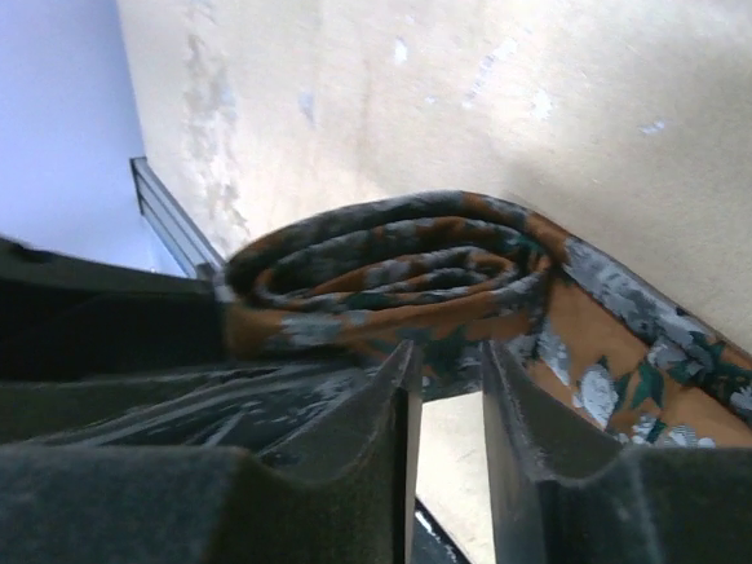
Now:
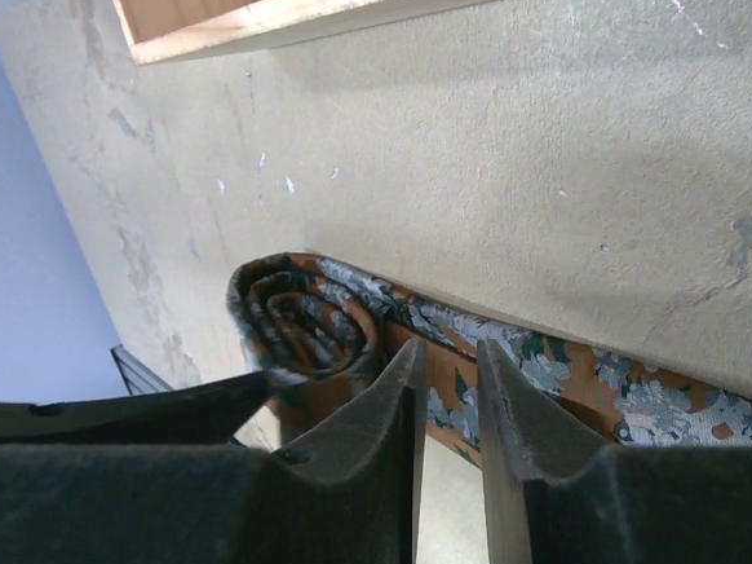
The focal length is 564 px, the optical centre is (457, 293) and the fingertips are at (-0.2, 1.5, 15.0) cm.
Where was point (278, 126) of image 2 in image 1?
[572, 14]
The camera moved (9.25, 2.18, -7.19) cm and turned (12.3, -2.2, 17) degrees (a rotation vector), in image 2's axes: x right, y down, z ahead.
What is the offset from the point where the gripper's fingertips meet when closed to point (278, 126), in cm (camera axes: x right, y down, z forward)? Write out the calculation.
In image 1: (572, 14)
Lens distortion: small
Corrected for the turn = (572, 14) rotated by (-12.3, 2.2, -17) degrees = (521, 127)
Parallax in x = 521 - 278 = 243 px
Pixels from centre = 521 - 457 = 64 px
Depth = (focal length * move right - pixels from centre * move ahead) / parallax = (564 * 9.25 - 64 * (-7.19)) / 243 = (5217 - (-460.16)) / 243 = 5677.16 / 243 = 23.4 cm
Right of the camera = (x - centre x) * depth / focal length = (278 - 457) * 23.4 / 564 = -7.4 cm
Down from the camera = (y - centre y) * depth / focal length = (126 - 293) * 23.4 / 564 = -6.9 cm
Offset = (right, down, depth) - fingertips = (-7.4, -6.9, 23.4) - (-0.2, 1.5, 15.0) = (-7.2, -8.4, 8.4) cm
Would closing now pinch that exact spot? no
